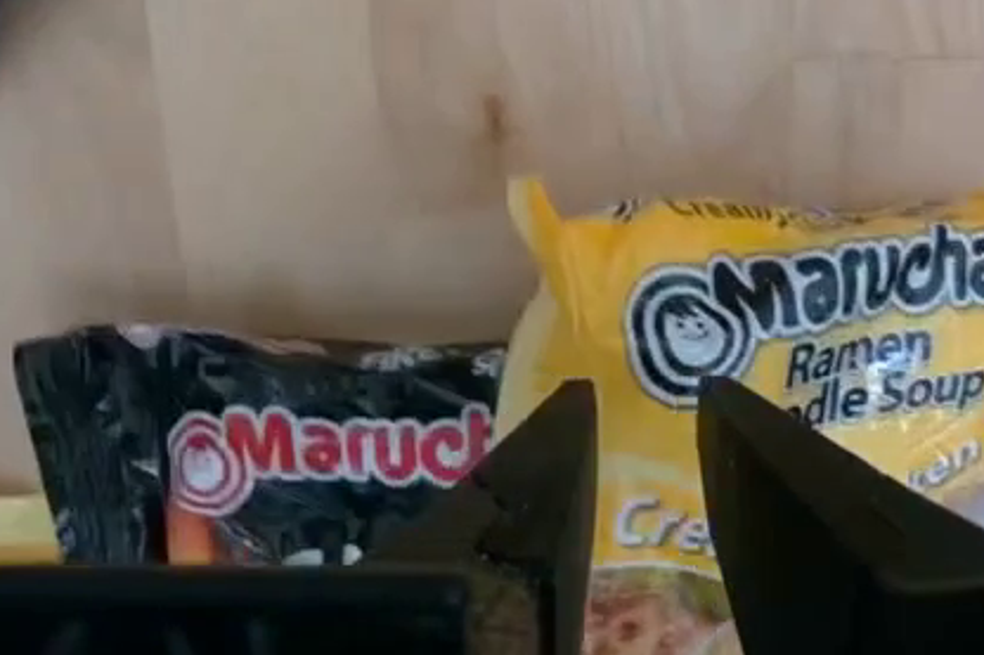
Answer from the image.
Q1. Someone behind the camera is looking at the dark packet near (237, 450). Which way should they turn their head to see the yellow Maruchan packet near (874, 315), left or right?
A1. Right.

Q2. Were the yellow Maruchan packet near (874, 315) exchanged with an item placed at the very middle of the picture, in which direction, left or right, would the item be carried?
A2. Right.

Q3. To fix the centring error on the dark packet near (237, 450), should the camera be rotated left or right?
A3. Left.

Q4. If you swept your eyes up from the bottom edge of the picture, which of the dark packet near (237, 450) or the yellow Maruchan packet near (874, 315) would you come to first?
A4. The dark packet.

